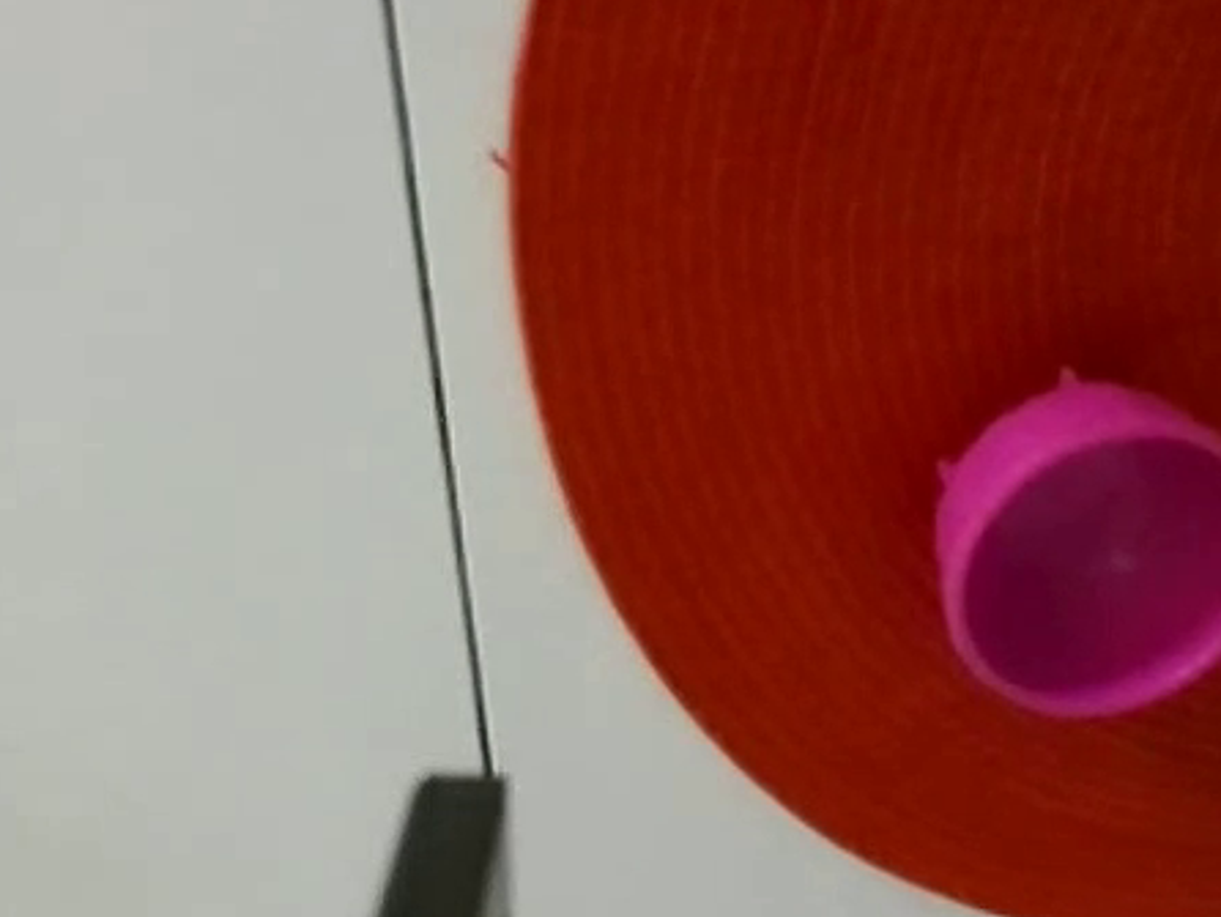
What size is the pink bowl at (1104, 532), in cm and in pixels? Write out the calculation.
True size ≈ 5.9 cm
Edges: (974, 673), (1214, 433)
Apparent size = √((1214 − 974)² + (673 − 433)²) = 339 px
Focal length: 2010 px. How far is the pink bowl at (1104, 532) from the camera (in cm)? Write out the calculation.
Depth = focal length × true size ÷ apparent size = 2010 × 5.9 ÷ 339 = 35.0 cm
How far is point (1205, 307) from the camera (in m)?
0.356
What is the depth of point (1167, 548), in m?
0.358
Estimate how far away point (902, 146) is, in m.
0.331
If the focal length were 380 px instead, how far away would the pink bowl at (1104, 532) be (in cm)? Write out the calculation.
Depth = focal length × true size ÷ apparent size = 380 × 5.9 ÷ 339 = 6.6 cm
